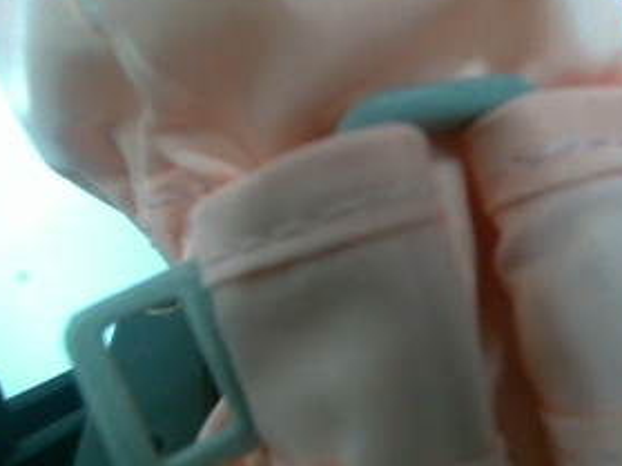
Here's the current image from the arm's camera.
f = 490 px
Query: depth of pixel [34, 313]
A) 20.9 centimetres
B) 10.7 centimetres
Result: A)
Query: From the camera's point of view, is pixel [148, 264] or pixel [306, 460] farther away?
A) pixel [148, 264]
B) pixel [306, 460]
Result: A)
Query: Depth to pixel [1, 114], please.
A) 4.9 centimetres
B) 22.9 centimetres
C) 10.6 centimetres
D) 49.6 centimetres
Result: B)
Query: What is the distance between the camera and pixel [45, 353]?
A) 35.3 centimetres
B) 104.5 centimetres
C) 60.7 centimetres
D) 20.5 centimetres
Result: D)
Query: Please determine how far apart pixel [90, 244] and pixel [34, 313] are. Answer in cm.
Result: 3.4 centimetres
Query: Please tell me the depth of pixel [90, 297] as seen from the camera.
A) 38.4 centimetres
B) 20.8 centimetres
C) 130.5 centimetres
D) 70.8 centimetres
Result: B)
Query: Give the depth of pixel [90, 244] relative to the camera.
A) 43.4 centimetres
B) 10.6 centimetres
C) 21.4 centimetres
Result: C)
